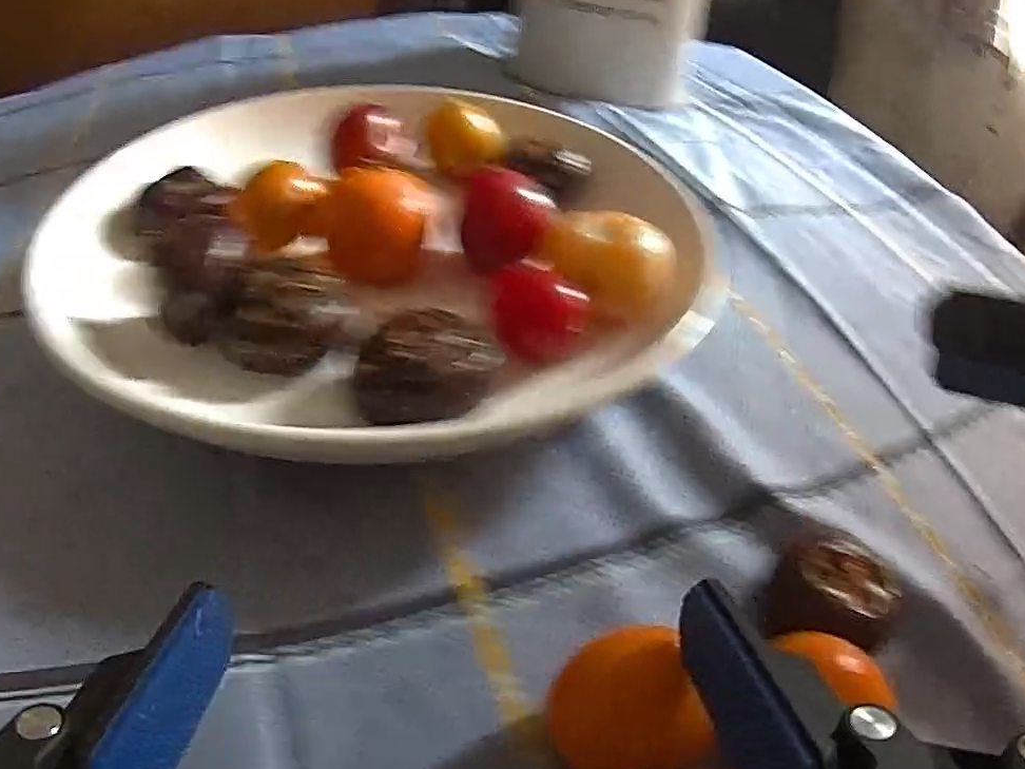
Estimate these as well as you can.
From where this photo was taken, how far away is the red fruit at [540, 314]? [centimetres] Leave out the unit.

19.0

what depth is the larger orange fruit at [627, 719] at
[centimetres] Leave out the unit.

11.1

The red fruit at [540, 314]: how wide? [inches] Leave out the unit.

1.2

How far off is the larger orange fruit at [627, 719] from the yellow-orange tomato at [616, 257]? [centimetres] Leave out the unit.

14.2

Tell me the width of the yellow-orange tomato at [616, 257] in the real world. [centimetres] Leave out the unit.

4.3

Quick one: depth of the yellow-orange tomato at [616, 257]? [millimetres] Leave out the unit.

199

